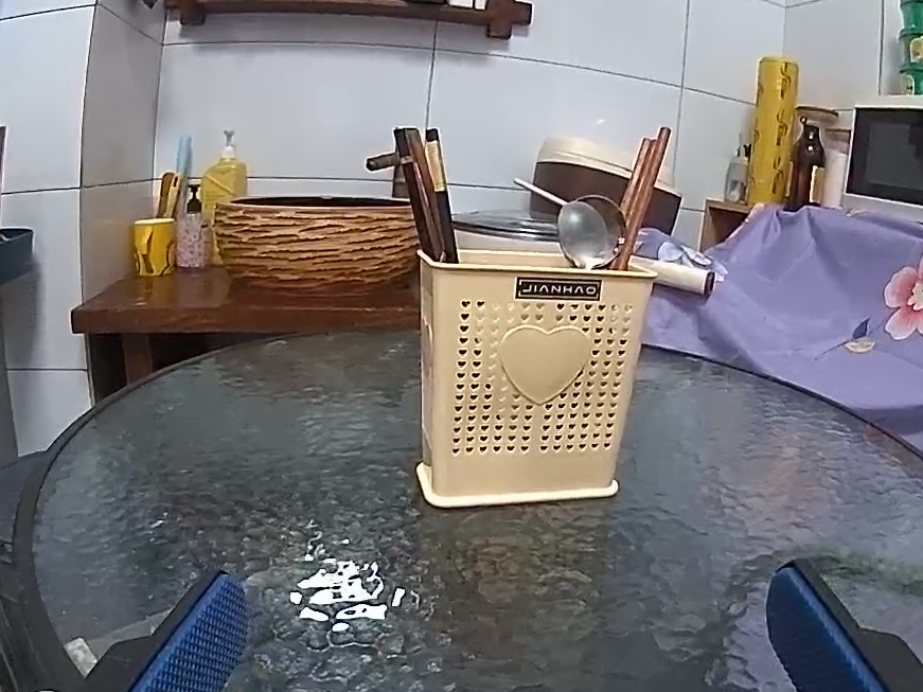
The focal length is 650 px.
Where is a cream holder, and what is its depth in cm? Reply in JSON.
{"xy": [532, 378], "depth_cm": 40.2}
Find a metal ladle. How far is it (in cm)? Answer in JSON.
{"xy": [587, 230], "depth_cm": 42.8}
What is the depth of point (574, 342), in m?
0.400
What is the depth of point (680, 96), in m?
1.422
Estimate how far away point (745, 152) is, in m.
1.447
